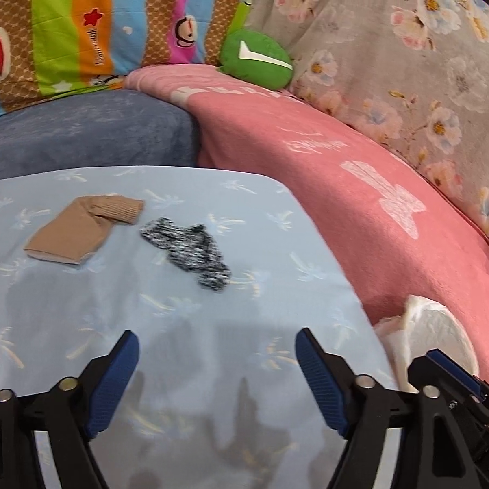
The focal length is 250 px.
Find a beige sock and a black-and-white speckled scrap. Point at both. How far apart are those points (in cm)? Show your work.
Beige sock: pixel (81, 231), depth: about 23.0 cm
Black-and-white speckled scrap: pixel (190, 248), depth: about 24.9 cm
Gap across the image: about 11.5 cm
Depth gap = 24.9 - 23.0 = 1.9 cm
Distance = sqrt(gap across the image^2 + depth gap^2) = sqrt(11.5^2 + 1.9^2) = 11.7 cm
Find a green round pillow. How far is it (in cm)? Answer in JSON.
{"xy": [256, 60], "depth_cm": 81.5}
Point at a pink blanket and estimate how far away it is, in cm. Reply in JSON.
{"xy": [354, 183], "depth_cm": 39.7}
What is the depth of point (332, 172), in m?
0.407
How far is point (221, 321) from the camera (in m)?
0.222
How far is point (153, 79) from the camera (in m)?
0.652
